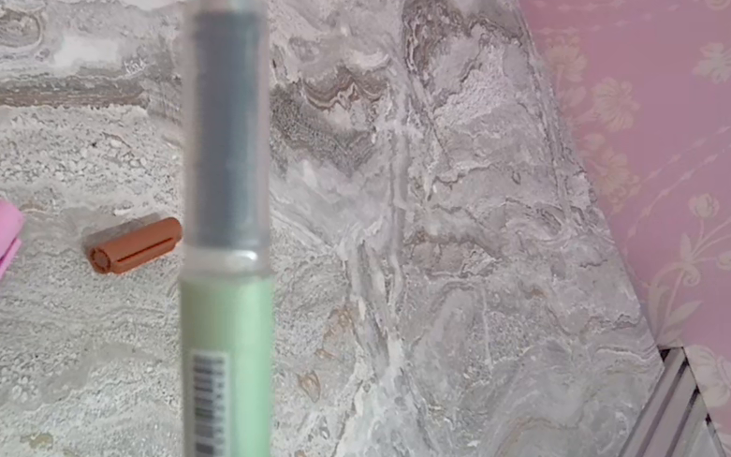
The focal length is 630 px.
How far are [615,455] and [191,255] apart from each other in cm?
54.3

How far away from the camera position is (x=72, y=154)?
0.24 metres

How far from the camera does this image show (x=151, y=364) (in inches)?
9.53

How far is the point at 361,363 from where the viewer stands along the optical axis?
342 millimetres

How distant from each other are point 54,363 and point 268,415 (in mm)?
168

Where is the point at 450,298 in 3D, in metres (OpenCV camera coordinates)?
(0.050, 0.043, 0.426)

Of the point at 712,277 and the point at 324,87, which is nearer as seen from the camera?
the point at 324,87

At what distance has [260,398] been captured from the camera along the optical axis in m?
0.08

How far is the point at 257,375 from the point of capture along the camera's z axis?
0.249 feet

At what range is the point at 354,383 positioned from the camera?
33.4 cm

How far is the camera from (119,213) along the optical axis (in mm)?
251

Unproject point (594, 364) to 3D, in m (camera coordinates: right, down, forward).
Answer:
(0.179, 0.106, 0.563)

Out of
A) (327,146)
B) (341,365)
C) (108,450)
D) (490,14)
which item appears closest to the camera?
(108,450)

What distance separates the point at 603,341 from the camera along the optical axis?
0.59 meters

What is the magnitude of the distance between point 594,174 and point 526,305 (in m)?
0.28

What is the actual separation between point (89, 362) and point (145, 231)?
0.181 ft

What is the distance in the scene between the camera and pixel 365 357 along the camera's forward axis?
0.35m

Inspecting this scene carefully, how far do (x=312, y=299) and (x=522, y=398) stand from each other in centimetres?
20.1

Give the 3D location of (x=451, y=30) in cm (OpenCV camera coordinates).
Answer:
(6.2, -14.6, 53.8)

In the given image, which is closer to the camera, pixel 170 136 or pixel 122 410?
pixel 122 410

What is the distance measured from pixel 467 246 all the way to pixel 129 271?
27.1 cm

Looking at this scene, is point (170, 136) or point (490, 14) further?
point (490, 14)

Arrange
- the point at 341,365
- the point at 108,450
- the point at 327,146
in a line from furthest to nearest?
the point at 327,146
the point at 341,365
the point at 108,450
